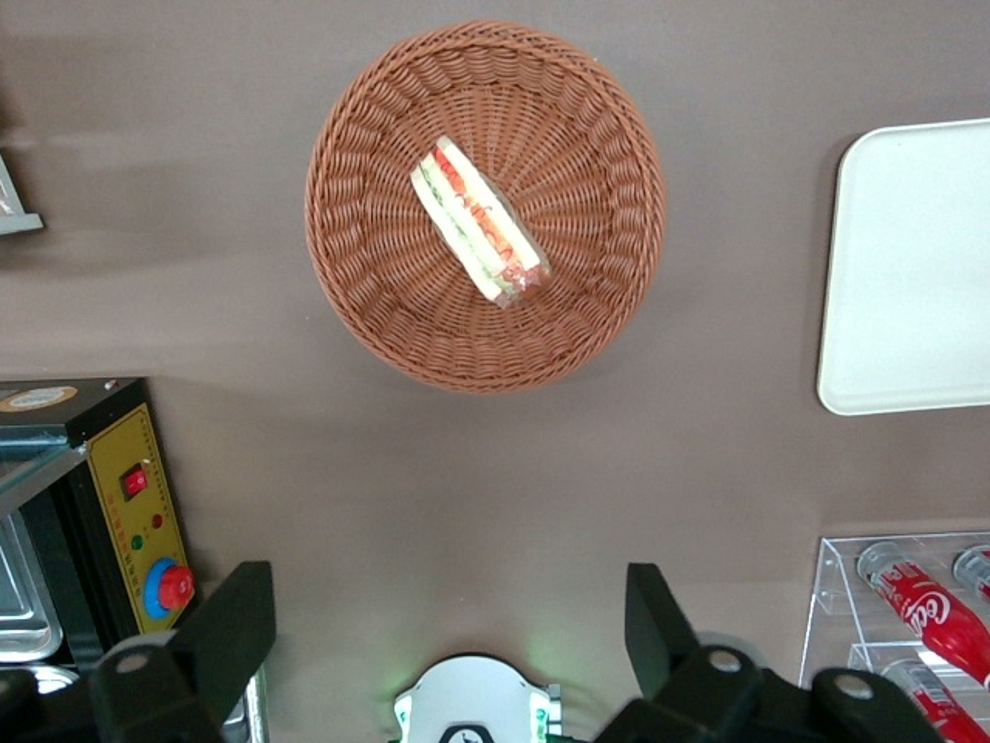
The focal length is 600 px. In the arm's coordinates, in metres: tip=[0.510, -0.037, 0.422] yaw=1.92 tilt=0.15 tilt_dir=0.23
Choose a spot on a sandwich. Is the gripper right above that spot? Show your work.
Sandwich: pixel (480, 220)
Where the gripper would land: (490, 300)
Error right in the image ≈ -0.005 m
Error up in the image ≈ 0.076 m
Image right, in the arm's axes = (cos(yaw), sin(yaw)) = (cos(1.92), sin(1.92)) = (-0.342, 0.940)
Image up, in the arm's axes = (-sin(yaw), cos(yaw)) = (-0.940, -0.342)
Move = error right × image right + error up × image up = -0.005 × (-0.342, 0.940) + 0.076 × (-0.940, -0.342) = (-0.070, -0.031) m
Target = tip + move = (0.510, -0.037) + (-0.070, -0.031) = (0.440, -0.068) m
Length of the move = √((-0.070)² + (-0.031)²) = 0.077 m
Lined up (within 0.02 m)? 0.077 ≥ 0.02, so no
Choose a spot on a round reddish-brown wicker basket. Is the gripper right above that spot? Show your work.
Round reddish-brown wicker basket: pixel (372, 304)
Where the gripper would land: (490, 300)
Error right in the image ≈ -0.105 m
Error up in the image ≈ 0.001 m
Image right, in the arm's axes = (cos(yaw), sin(yaw)) = (cos(1.92), sin(1.92)) = (-0.342, 0.940)
Image up, in the arm's axes = (-sin(yaw), cos(yaw)) = (-0.940, -0.342)
Move = error right × image right + error up × image up = -0.105 × (-0.342, 0.940) + 0.001 × (-0.940, -0.342) = (0.035, -0.099) m
Target = tip + move = (0.510, -0.037) + (0.035, -0.099) = (0.545, -0.136) m
Length of the move = √(0.035² + (-0.099)²) = 0.105 m
Lined up (within 0.02 m)? 0.105 ≥ 0.02, so no
